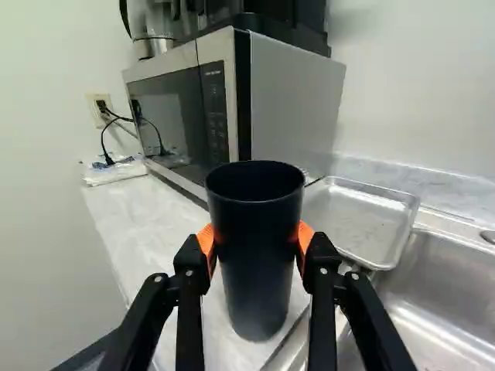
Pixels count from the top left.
1. open gripper how much for the black cup (mm)? Just the number.
62
2. Of the black cup and the microwave, which is a longer way from the camera?
microwave
3. How long is the black cup physically (mm)? Just the number.
177
4. Find the distance between the metal tray and the camera. Use mm. Just the number.
432
